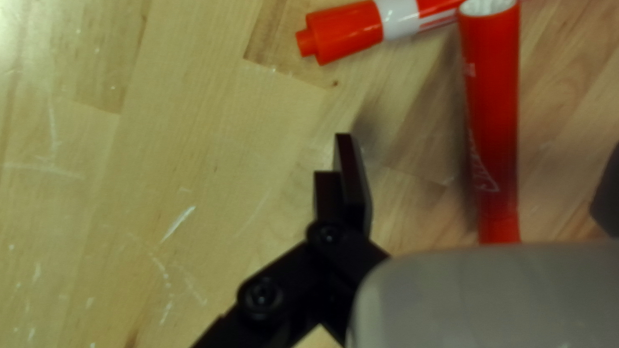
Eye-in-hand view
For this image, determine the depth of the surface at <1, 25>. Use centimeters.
13.7 cm

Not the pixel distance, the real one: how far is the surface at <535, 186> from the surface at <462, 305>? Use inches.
6.2 in

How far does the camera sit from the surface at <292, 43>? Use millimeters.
155 mm

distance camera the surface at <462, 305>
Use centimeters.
6.9 cm

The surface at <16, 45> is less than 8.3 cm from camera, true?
no

